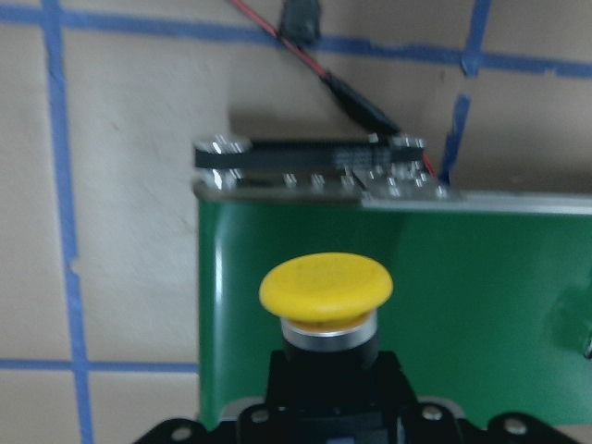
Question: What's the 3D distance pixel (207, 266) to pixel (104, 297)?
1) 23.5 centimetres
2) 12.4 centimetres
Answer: 2

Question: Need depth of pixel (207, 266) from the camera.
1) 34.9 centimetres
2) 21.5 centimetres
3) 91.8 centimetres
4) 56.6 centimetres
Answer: 2

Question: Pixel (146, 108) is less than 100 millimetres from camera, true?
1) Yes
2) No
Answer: 2

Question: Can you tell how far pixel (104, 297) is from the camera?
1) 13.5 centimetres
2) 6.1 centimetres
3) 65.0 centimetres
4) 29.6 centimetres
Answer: 4

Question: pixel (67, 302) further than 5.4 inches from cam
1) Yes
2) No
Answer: 1

